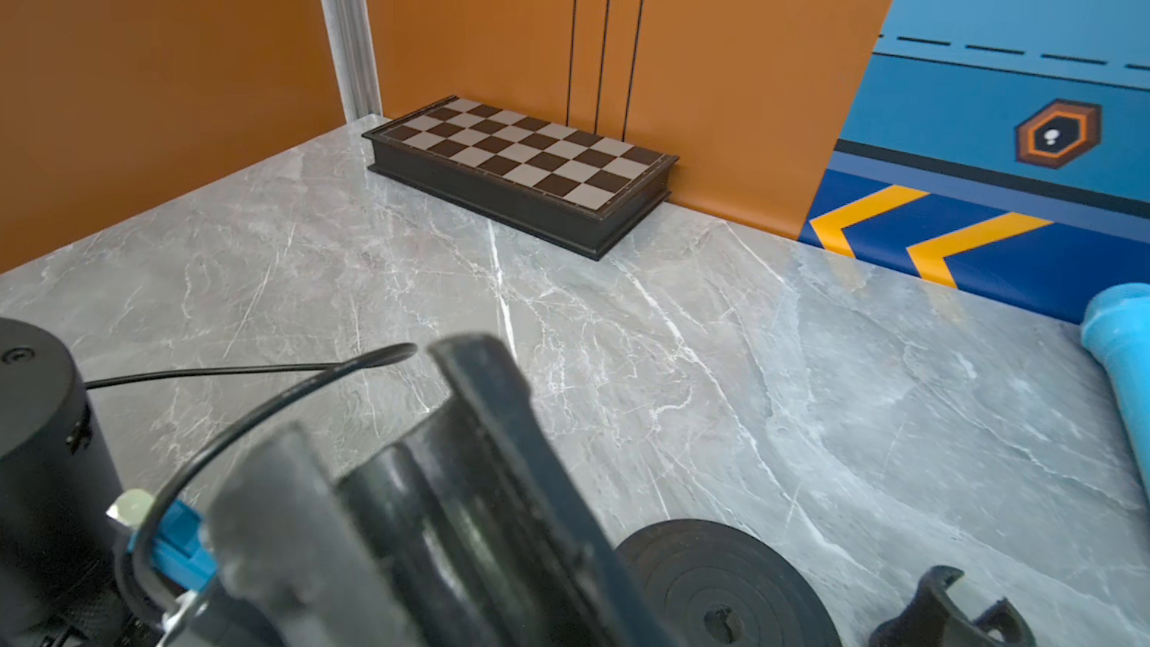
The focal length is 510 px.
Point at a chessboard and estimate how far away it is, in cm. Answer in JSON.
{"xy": [570, 183], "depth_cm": 49.2}
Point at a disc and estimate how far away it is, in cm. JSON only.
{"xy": [728, 594], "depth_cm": 23.7}
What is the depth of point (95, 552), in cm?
14.5
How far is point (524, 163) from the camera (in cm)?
52.2
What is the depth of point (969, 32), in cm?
37.6
